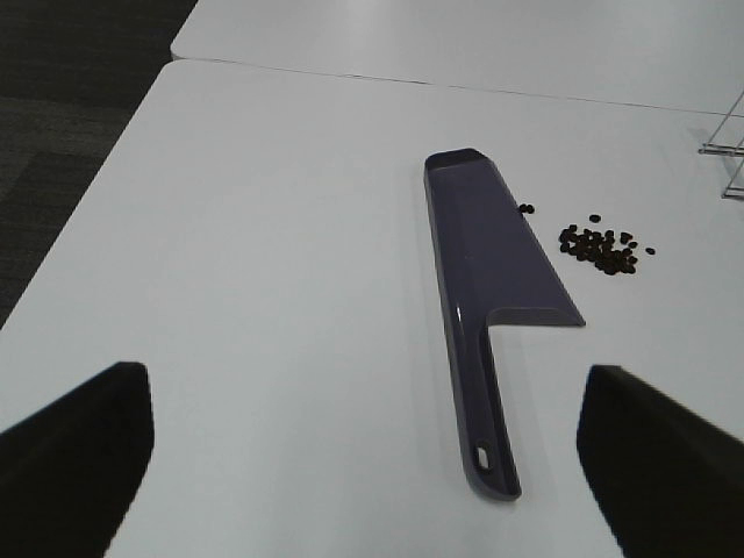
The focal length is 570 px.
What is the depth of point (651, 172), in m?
0.563
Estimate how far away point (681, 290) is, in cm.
46.5
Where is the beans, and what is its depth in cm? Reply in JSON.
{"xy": [600, 247], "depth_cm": 49.1}
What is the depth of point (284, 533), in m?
0.325
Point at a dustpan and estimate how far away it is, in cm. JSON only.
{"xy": [483, 279], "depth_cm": 45.3}
